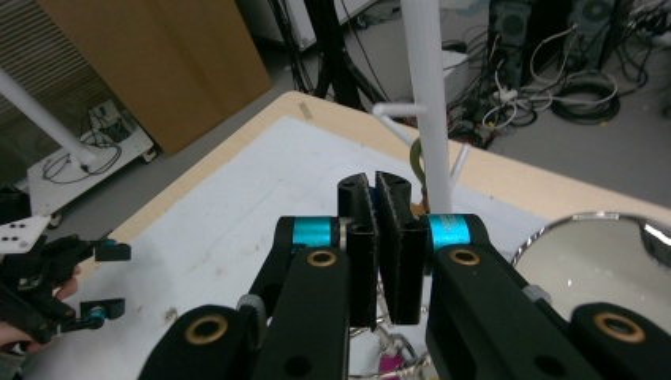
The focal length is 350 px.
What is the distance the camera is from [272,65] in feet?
7.519

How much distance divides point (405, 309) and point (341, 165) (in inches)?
16.37

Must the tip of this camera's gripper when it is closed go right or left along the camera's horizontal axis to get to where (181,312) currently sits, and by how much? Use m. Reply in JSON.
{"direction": "left", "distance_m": 0.192}

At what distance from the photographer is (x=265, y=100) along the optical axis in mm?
2032

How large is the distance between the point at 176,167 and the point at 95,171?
0.452m

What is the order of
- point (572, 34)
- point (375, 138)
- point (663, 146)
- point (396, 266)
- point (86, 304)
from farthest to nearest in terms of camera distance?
point (572, 34)
point (663, 146)
point (375, 138)
point (86, 304)
point (396, 266)

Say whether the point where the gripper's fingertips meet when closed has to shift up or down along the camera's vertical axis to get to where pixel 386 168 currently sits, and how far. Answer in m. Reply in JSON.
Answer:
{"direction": "up", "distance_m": 0.035}

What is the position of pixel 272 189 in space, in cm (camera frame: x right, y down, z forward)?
(-9.1, 0.0, 50.7)

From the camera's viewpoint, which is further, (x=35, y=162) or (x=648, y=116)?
(x=35, y=162)

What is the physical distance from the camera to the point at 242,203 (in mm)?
505

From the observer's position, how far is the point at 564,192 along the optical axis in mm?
389

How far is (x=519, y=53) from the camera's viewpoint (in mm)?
1369

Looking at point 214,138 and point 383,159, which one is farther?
point 214,138

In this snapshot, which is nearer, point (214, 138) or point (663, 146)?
point (663, 146)

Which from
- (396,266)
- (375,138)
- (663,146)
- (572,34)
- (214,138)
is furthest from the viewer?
(214,138)

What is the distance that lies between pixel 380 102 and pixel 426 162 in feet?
4.102

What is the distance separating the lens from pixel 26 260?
35.1cm

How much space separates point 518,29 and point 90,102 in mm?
2452

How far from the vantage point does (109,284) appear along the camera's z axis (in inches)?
18.64

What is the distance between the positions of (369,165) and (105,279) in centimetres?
40.6

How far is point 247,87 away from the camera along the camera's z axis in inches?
79.05

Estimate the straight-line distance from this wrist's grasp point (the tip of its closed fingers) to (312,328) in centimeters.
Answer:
6.3

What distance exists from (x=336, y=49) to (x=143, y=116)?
1028mm

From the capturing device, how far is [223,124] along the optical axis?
1969mm

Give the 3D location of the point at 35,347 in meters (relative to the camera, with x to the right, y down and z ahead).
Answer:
(-0.322, 0.170, 0.368)

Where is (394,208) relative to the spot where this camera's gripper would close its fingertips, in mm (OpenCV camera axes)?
(7, -2, -21)

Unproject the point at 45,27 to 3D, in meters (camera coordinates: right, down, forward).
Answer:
(-1.629, -0.909, 1.921)
